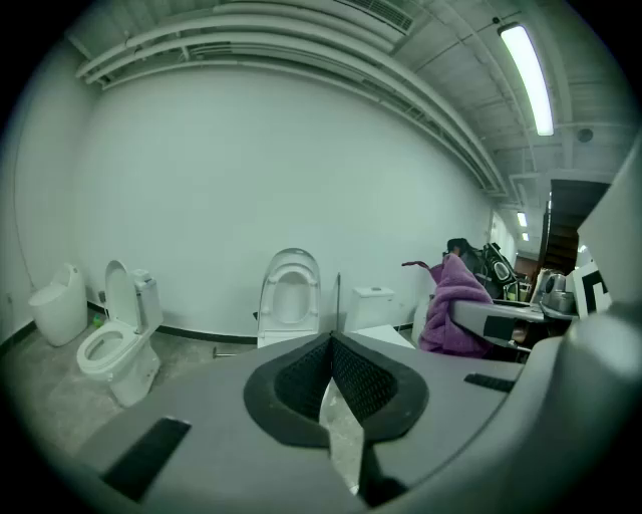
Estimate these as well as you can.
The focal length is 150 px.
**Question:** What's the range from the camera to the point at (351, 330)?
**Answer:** around 118.9 cm

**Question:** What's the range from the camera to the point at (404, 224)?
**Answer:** around 158.0 cm

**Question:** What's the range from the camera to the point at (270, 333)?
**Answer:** around 86.8 cm

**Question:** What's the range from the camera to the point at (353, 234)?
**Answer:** around 140.6 cm

